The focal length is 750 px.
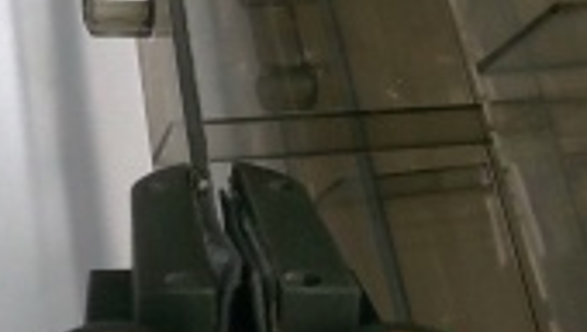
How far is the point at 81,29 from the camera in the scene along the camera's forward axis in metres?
0.179

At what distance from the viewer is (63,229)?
16.2 cm

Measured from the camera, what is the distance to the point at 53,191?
0.164m

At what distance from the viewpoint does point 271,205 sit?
0.311ft

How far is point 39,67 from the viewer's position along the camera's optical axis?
6.79 inches

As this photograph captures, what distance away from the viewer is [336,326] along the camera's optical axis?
0.079m

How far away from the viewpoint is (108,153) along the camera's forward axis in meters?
0.171

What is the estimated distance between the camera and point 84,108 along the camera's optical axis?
173 millimetres

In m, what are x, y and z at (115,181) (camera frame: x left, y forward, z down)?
(0.041, 0.169, 0.004)

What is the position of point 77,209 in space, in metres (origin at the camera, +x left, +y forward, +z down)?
(0.049, 0.164, 0.010)

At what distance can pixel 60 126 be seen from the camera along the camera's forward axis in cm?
16.9
